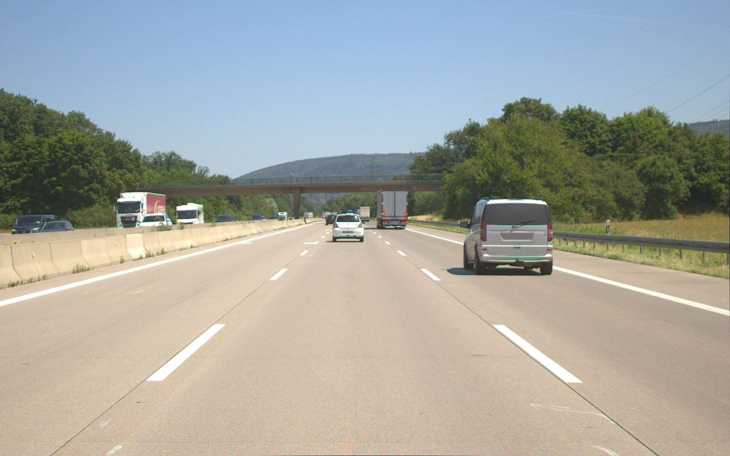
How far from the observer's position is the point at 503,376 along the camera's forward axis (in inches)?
485

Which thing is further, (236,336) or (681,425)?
(236,336)

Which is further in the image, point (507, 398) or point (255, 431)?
point (507, 398)

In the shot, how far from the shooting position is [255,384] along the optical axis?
11629mm

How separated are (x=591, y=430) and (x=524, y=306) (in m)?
12.3

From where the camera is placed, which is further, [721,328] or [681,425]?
[721,328]

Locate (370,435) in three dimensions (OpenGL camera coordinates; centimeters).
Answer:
(6, -145, -900)

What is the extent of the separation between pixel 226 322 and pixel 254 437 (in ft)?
30.3

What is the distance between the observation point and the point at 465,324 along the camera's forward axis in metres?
17.9

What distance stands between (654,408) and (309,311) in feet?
33.7

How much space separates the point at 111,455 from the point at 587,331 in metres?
10.0

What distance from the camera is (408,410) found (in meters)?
10.1

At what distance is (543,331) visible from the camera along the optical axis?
1712 cm

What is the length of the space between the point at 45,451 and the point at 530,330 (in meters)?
9.73

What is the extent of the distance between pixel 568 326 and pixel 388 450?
9.59 meters

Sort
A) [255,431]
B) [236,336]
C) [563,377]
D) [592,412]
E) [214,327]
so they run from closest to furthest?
[255,431] < [592,412] < [563,377] < [236,336] < [214,327]

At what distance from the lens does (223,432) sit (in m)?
9.07

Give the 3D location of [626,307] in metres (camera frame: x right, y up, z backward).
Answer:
(4.33, -1.36, -21.34)

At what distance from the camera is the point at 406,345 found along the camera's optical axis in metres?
15.1

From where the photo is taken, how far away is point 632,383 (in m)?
11.8

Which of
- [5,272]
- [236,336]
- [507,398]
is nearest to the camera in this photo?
[507,398]

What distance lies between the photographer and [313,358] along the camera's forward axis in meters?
13.7

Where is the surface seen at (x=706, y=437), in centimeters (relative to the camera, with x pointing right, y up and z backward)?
(238, -147, -898)
